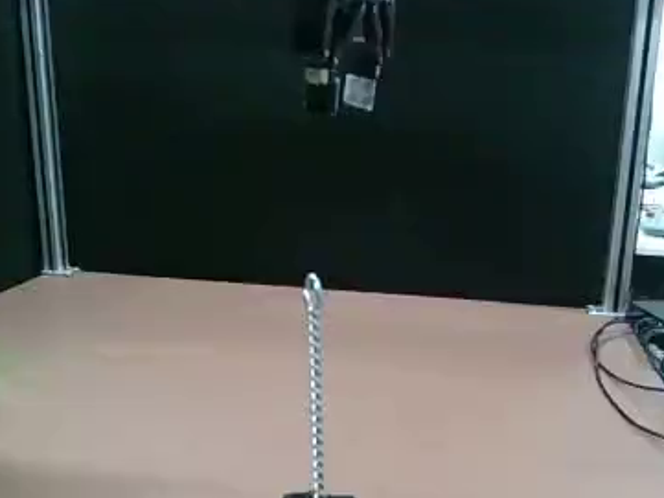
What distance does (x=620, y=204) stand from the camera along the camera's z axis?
50.09 inches

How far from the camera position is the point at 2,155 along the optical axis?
1.35 metres

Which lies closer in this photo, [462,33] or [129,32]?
[462,33]

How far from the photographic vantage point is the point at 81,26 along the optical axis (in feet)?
4.57

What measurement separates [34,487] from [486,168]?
3.005 ft

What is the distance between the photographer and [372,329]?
1196 mm

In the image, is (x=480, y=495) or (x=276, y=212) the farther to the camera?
(x=276, y=212)

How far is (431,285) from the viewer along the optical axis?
1.37 meters

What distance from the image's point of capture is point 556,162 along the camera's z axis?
1.28 metres

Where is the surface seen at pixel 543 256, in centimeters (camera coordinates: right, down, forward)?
(39.6, 1.4, 131.7)

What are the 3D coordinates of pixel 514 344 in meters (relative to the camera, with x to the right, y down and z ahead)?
(0.297, 0.156, 1.141)

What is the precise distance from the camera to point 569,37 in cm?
123.2

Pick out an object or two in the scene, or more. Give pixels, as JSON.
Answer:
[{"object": "test tube brush", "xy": [313, 388]}]

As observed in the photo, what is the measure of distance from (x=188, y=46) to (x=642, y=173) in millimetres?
867

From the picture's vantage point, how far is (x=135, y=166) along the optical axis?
143.8 centimetres

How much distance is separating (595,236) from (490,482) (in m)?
0.69

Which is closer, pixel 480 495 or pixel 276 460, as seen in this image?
pixel 480 495

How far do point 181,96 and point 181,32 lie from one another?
0.385 feet
